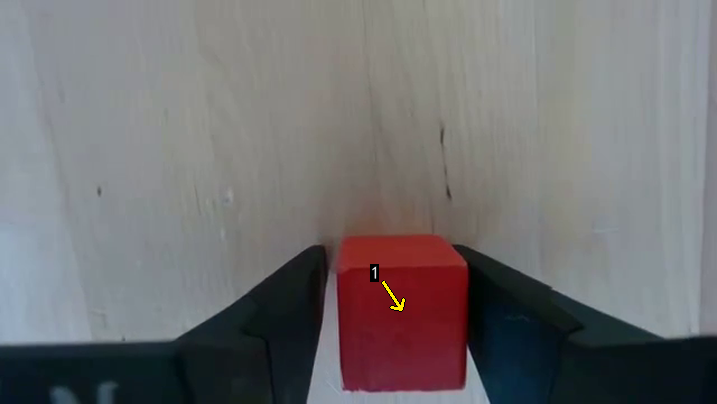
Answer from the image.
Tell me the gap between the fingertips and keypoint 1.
Around 1.3 inches, I'd say.

